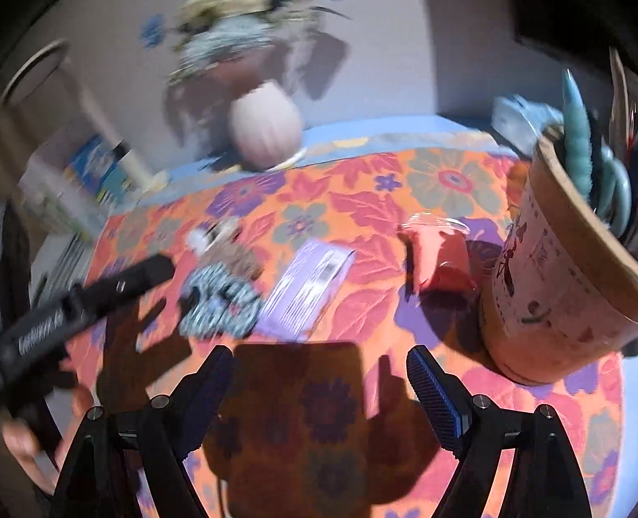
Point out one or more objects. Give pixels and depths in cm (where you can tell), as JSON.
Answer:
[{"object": "blue scrunchie", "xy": [218, 303], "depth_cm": 18.2}, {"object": "purple packet", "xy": [309, 291], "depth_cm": 17.5}, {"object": "red packet", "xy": [440, 256], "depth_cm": 15.4}, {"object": "brown pen holder", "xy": [564, 285]}]

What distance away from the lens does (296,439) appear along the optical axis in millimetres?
133

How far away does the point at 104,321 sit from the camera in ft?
0.84

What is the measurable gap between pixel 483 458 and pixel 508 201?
236 millimetres

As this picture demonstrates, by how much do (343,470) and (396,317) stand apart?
108 millimetres

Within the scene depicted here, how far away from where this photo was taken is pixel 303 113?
388 millimetres

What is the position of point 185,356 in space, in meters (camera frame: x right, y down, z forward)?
(-0.119, 0.084, 0.193)

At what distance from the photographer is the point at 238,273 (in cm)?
19.2

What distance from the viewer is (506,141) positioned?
9.62 inches

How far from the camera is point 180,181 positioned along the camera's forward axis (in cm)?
42.7

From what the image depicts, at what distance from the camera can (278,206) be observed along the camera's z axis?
10.79 inches

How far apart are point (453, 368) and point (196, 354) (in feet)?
0.66

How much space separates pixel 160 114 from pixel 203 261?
0.42m

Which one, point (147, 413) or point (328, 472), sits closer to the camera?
point (147, 413)

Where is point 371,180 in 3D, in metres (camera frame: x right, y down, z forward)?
(0.055, -0.083, 0.257)

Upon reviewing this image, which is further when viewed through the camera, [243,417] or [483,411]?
[243,417]

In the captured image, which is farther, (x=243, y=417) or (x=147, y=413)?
(x=243, y=417)

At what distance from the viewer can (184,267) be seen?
0.26m
